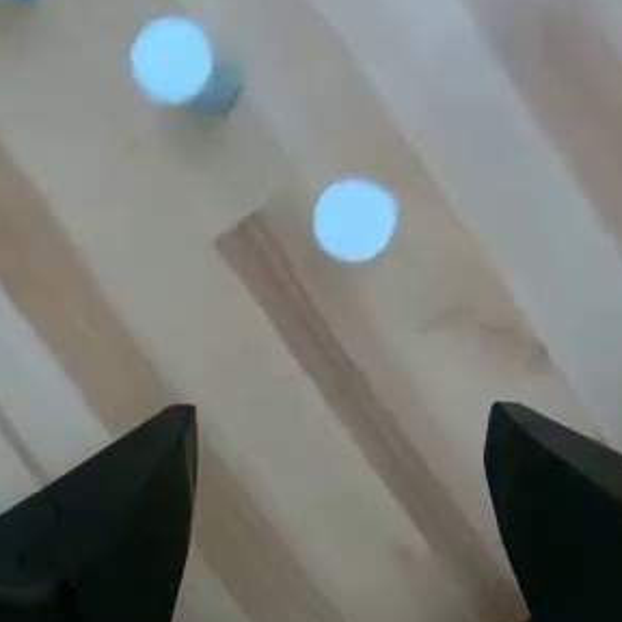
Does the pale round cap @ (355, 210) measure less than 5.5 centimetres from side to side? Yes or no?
yes

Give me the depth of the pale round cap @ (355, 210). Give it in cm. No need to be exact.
About 22 centimetres.

